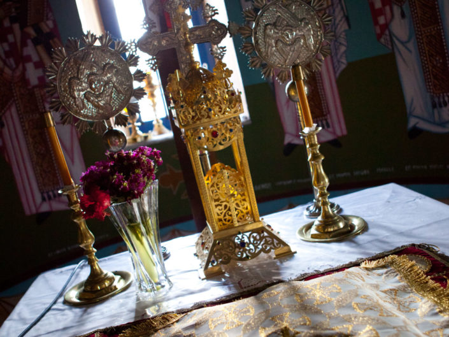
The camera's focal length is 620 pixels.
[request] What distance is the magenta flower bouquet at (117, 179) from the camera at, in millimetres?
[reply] About 1179mm from the camera.
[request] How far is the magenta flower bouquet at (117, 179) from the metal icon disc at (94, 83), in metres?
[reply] It's about 0.273m.
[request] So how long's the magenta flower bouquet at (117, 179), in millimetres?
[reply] My estimate is 185mm.
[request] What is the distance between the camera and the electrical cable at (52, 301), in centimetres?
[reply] Roughly 131.3cm.
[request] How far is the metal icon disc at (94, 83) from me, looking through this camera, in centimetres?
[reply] About 134.0cm.
